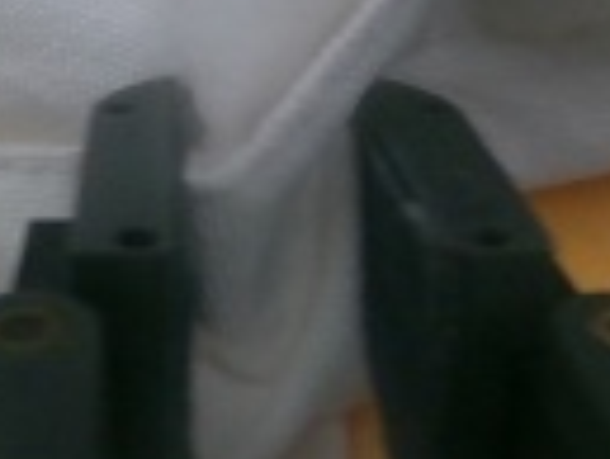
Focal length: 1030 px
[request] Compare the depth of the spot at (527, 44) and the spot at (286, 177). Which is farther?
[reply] spot at (527, 44)
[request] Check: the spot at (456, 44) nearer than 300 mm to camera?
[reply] Yes
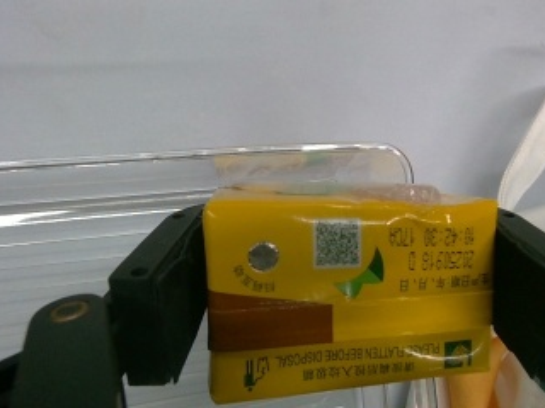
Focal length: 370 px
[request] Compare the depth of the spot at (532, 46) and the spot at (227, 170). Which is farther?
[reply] spot at (532, 46)
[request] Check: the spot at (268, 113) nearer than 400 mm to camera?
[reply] Yes
